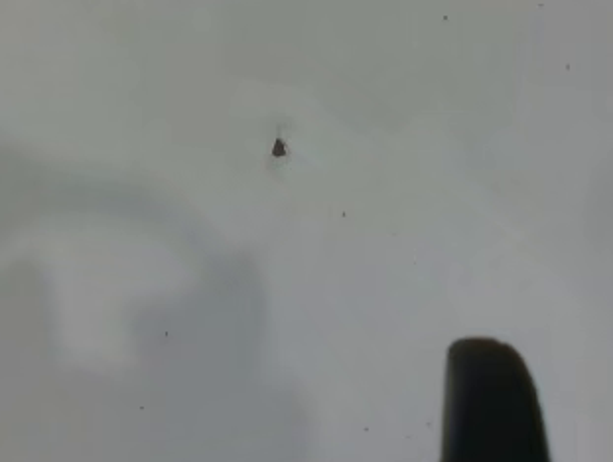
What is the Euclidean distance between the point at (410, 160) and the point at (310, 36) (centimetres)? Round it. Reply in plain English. The distance is about 4 cm.
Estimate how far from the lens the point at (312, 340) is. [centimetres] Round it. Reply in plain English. Roughly 30 cm from the viewpoint.
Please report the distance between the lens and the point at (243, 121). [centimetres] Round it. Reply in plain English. 30 cm.
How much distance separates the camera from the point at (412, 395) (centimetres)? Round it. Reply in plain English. About 31 cm from the camera.
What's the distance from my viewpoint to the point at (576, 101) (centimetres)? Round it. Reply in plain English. Looks like 33 cm.
